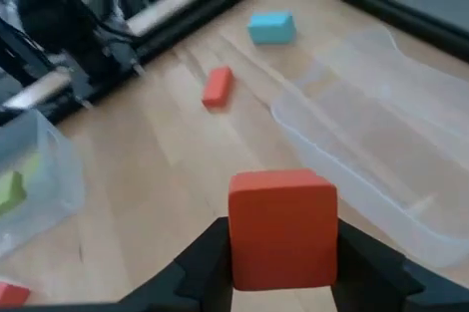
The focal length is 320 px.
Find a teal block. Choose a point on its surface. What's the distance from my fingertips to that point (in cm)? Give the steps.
Where the fingertips would meet: at (282, 230), depth ≈ 10.9 cm
Teal block: at (270, 25), depth ≈ 44.4 cm
Forward = object depth - fingertip depth = 44.4 - 10.9 = 33.5 cm
Right of the fingertips ≈ 1.7 cm
Down from the fingertips ≈ -22.9 cm
Straight-line distance = √(forward² + right² + down²) = √(33.5² + 1.7² + (-22.9)²) = 40.6 cm
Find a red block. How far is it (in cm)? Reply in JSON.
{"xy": [7, 295], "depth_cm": 34.9}
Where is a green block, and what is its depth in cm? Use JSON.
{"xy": [7, 197], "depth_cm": 42.5}
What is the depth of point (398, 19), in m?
0.396
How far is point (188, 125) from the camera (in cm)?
43.4
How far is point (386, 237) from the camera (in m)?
0.274
